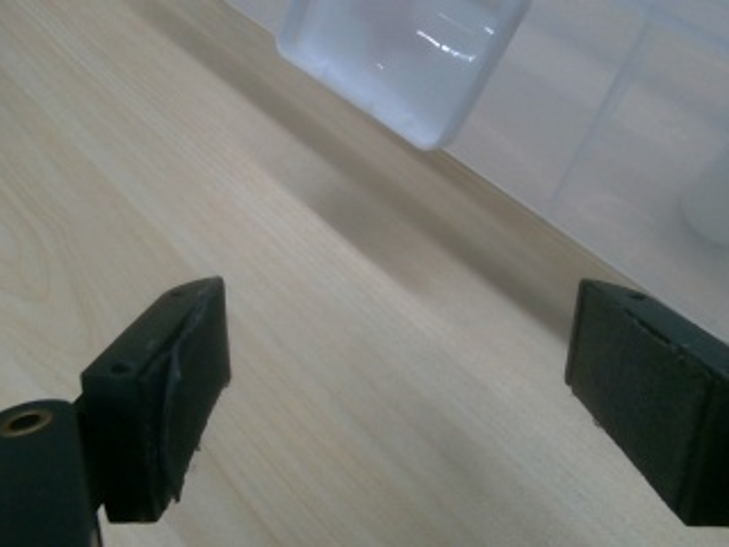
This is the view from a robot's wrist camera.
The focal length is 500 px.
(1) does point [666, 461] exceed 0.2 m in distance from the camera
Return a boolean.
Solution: False
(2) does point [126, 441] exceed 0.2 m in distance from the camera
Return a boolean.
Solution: False
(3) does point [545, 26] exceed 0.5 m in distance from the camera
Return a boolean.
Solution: False
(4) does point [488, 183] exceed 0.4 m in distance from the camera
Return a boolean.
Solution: False
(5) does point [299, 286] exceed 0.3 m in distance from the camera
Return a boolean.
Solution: False
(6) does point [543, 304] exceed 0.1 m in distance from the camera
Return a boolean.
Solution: True
